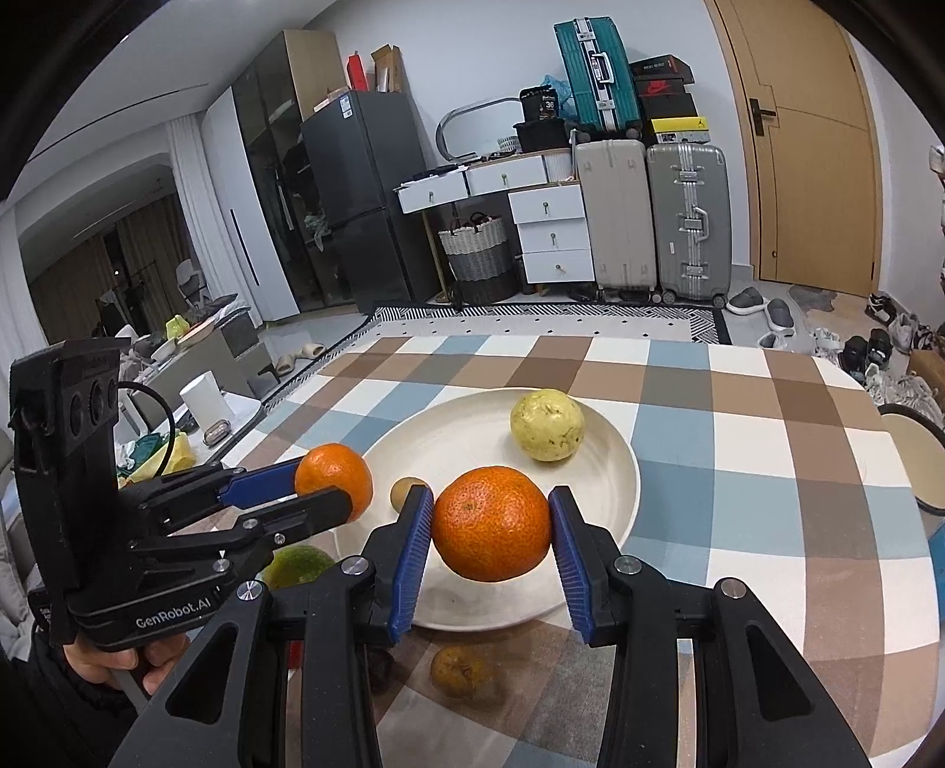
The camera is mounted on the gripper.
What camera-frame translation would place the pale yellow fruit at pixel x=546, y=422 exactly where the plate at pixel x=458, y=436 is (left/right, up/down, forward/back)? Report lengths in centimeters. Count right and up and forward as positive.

[-5.7, -1.3, 5.9]

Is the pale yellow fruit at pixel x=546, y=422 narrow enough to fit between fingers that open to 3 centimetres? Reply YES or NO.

NO

